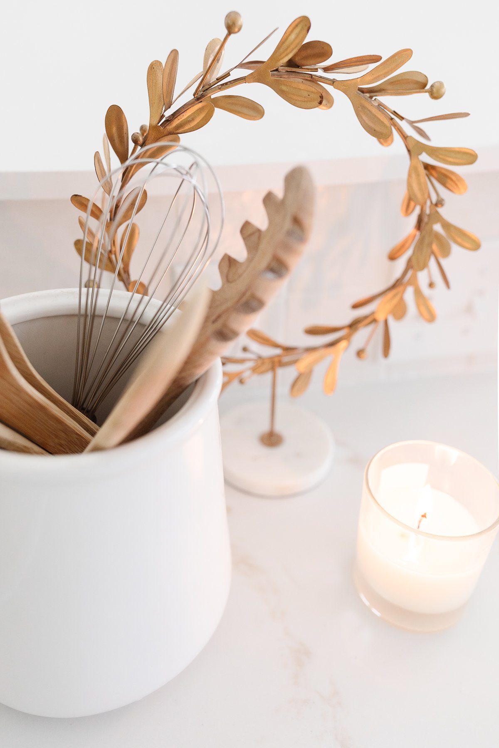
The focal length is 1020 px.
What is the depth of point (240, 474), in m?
0.833
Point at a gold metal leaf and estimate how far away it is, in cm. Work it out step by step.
Position in the image: (155, 91)
Endpoints: (155, 124), (156, 60)
Apparent span = sqrt((156 - 155)^2 + (124 - 60)^2) = 64 px
Actual span: about 4.0 cm
Distance from the camera = focal length * actual span / apparent span = 1020 * 4.0 / 64 = 63.8 cm
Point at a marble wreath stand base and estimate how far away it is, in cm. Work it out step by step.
Position in the image: (275, 448)
Endpoints: (221, 441), (332, 457)
Apparent span = sqrt((332 - 221)^2 + (457 - 441)^2) = 112 px
Actual span: about 9.5 cm
Distance from the camera = focal length * actual span / apparent span = 1020 * 9.5 / 112 = 86.5 cm
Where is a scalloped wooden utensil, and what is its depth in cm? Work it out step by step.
Position in the image: (248, 280)
Endpoints: (137, 435), (310, 177)
Apparent span = sqrt((310 - 137)^2 + (435 - 177)^2) = 311 px
Actual span: about 15.6 cm
Distance from the camera = focal length * actual span / apparent span = 1020 * 15.6 / 311 = 51.2 cm
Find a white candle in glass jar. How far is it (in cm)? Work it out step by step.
Position in the image: (416, 552)
Endpoints: (393, 467), (439, 612)
Apparent span = sqrt((439 - 393)^2 + (612 - 467)^2) = 152 px
Actual span: about 10.6 cm
Distance from the camera = focal length * actual span / apparent span = 1020 * 10.6 / 152 = 71.1 cm
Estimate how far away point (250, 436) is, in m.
0.879
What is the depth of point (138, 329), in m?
0.625
